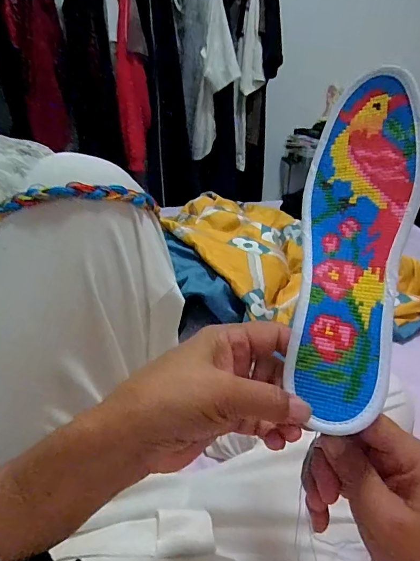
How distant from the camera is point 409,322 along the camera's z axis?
2.792 ft

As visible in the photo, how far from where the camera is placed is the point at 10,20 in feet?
5.05

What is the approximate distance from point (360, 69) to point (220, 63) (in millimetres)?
690

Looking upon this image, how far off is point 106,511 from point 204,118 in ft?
5.47

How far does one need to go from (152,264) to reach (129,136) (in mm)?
1472

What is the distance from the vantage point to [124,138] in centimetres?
172.3

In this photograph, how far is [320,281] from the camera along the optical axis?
0.27m

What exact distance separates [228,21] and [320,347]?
1.68 meters

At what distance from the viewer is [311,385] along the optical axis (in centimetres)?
24.3

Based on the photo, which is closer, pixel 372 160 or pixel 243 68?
pixel 372 160

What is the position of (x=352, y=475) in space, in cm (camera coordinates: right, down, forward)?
(8.5, 11.7, 23.9)

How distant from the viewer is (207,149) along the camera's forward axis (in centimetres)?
182.1

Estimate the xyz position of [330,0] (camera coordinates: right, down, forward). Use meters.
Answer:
(0.474, -1.092, 1.680)

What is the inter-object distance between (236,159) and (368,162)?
5.328 ft

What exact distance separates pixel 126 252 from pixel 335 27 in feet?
6.02

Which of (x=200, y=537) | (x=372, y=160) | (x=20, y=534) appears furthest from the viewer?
(x=200, y=537)

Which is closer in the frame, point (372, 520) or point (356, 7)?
point (372, 520)

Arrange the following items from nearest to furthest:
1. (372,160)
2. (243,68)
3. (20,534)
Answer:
(20,534), (372,160), (243,68)

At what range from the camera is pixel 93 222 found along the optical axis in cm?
31.6

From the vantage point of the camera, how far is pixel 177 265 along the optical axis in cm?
88.7

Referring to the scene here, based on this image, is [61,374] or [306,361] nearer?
[306,361]

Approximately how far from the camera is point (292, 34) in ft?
5.50

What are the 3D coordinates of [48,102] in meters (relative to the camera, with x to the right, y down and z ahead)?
(-0.638, -0.703, 1.717)
